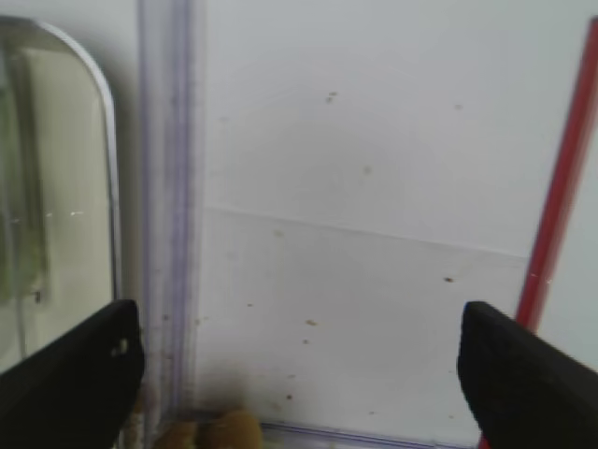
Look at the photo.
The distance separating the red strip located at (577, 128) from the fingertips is 15.4 centimeters.
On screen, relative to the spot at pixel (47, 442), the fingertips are higher.
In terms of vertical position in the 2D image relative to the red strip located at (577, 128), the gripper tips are further down.
